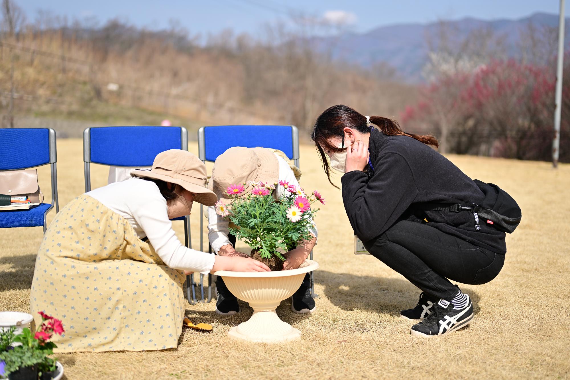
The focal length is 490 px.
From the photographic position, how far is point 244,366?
2.19 metres

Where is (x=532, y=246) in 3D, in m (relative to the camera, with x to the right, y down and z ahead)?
(2.31, 0.53, 4.63)

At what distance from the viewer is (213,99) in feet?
76.4

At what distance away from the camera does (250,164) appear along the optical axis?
103 inches

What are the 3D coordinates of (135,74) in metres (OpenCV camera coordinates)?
(-6.43, -4.99, 21.33)

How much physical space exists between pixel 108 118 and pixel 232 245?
15816 millimetres

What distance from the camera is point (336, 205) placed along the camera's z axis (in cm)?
743

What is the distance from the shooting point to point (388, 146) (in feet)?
8.36

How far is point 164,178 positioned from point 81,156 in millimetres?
9189

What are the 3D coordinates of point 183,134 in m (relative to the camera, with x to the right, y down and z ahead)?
(-0.72, -0.40, 3.52)

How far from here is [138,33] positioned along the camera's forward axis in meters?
36.4

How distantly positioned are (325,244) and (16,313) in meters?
3.26

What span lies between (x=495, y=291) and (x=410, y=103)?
30.3 meters

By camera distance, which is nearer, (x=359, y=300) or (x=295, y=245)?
(x=295, y=245)

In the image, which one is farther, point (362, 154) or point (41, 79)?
point (41, 79)

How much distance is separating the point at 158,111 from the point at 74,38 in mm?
4999

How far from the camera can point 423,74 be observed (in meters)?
23.2

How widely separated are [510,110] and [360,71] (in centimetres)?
2716

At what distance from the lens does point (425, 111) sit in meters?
20.9

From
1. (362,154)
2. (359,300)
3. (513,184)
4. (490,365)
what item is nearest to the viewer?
(490,365)

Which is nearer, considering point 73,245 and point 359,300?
point 73,245

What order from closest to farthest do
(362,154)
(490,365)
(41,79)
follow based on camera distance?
(490,365) < (362,154) < (41,79)

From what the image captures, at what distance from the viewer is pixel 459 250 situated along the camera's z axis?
2.53 m
